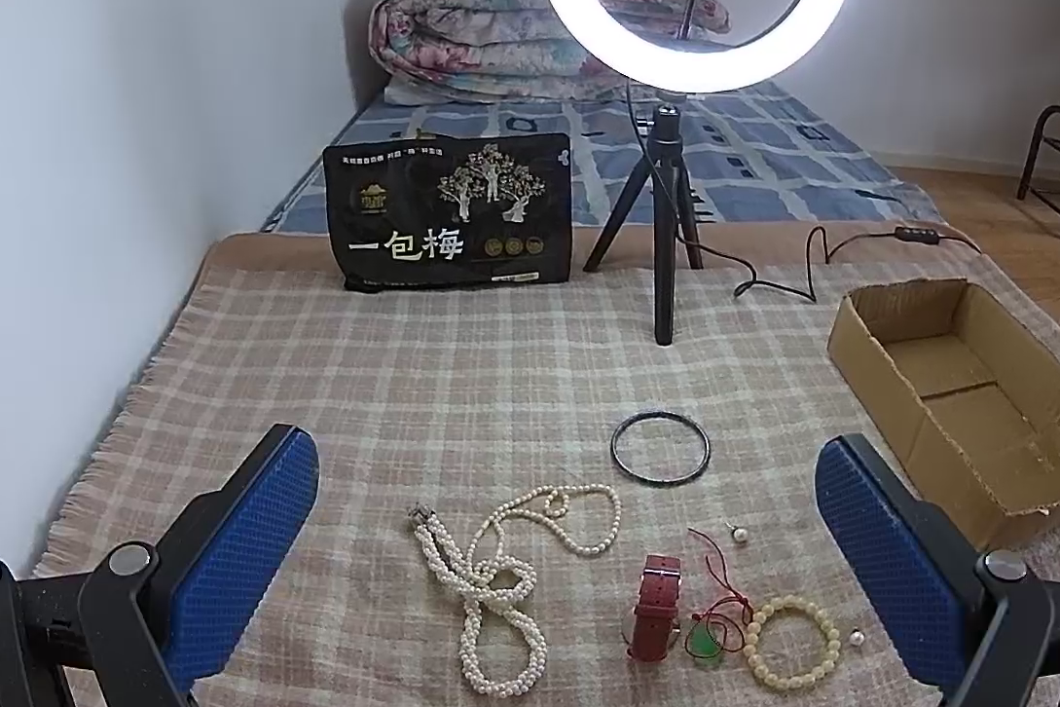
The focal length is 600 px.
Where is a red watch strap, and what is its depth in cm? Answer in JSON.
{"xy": [655, 608], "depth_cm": 25.6}
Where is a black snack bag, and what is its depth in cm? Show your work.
Location: (449, 214)
Edges: (326, 218), (571, 205)
Size in pixels = sqrt((571 - 326)^2 + (218 - 205)^2) = 245 px
True size ≈ 23.7 cm
Distance from the camera = focal length * true size / size in pixels = 600 * 23.7 / 245 = 58.0 cm
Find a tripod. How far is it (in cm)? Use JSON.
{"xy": [668, 195], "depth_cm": 52.2}
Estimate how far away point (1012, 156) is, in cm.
185.8
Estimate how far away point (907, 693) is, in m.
0.231
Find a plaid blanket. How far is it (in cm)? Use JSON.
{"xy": [384, 389], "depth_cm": 45.9}
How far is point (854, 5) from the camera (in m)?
1.594
